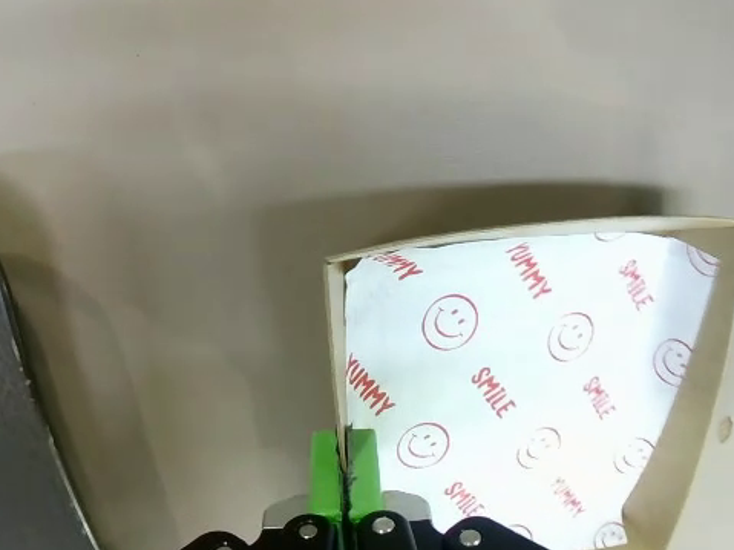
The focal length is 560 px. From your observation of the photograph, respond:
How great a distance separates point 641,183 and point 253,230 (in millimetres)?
129

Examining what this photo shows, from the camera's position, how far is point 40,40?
13.1 centimetres

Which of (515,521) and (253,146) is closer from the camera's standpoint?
(253,146)

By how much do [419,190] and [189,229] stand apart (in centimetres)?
6.8

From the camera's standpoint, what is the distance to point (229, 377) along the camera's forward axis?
170mm

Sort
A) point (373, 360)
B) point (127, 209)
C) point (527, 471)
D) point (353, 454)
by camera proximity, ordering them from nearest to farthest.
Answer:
1. point (353, 454)
2. point (127, 209)
3. point (373, 360)
4. point (527, 471)

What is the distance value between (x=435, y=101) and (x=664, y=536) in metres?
0.188

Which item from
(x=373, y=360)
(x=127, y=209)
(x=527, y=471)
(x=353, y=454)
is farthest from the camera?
(x=527, y=471)

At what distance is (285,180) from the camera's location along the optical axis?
0.155 metres

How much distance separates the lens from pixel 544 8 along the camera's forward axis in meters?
0.151

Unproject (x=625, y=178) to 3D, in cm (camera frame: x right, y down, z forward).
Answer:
(8.7, -3.3, 17.1)

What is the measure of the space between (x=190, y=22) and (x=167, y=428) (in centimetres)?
12.7

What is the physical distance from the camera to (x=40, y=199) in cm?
14.5

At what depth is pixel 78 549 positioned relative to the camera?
0.172 m

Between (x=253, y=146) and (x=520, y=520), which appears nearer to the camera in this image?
(x=253, y=146)

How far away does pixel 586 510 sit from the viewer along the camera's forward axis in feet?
0.653

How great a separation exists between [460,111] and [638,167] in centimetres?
6.7

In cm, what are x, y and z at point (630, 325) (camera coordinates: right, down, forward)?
(9.3, 1.7, 18.1)

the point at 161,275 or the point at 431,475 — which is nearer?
the point at 161,275

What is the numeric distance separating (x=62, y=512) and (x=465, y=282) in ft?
0.532

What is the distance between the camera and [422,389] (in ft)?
0.578

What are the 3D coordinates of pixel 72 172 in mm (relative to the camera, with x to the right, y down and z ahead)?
(-85, -30, 144)

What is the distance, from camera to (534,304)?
17.4cm
